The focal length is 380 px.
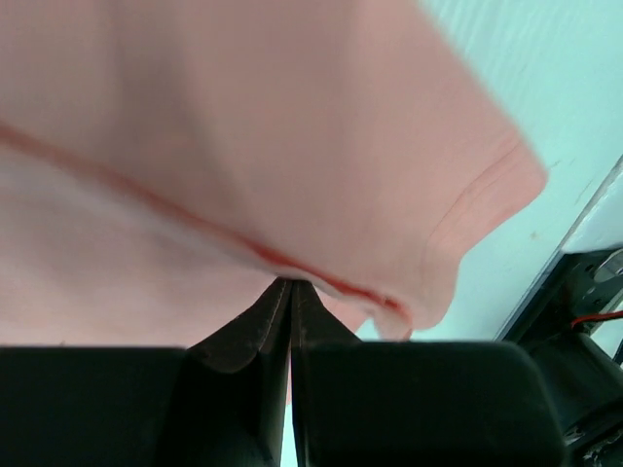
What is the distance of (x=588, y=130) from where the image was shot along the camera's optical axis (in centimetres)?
16.8

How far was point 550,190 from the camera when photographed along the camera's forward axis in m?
0.188

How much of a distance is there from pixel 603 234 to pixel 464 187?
0.134 metres

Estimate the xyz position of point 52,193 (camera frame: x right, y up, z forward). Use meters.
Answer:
(-0.075, 0.014, 0.111)

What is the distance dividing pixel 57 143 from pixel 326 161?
8.2 centimetres

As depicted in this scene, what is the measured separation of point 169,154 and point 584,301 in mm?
313

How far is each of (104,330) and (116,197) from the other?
66 mm

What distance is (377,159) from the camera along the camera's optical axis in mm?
144

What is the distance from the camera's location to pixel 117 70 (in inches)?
3.92

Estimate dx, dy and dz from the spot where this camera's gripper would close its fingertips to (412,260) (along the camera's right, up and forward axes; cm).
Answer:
(5.6, 0.7, 3.3)

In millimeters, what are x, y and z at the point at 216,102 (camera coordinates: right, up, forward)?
(-27, 41, 113)

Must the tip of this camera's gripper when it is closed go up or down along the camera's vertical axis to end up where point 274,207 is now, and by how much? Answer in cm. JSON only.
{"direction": "up", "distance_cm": 2.8}

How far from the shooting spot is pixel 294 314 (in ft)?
0.333

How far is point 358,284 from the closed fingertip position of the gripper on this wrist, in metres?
0.039

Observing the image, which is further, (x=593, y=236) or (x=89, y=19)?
(x=593, y=236)

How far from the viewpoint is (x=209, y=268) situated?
0.478 feet

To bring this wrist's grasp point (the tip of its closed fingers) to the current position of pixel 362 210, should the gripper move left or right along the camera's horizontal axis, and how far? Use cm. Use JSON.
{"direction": "right", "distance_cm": 2.8}

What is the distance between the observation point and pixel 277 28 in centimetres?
10.5

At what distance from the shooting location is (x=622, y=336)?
1.165 ft

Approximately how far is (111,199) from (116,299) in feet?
0.154

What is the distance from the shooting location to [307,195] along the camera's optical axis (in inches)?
5.51

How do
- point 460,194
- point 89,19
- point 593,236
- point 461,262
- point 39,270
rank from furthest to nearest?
1. point 593,236
2. point 461,262
3. point 460,194
4. point 39,270
5. point 89,19

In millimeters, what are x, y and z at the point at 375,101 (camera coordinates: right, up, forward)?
(23, 47, 129)

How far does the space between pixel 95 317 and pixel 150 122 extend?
0.277ft

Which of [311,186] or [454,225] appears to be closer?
[311,186]

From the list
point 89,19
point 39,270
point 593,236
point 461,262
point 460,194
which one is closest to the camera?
point 89,19
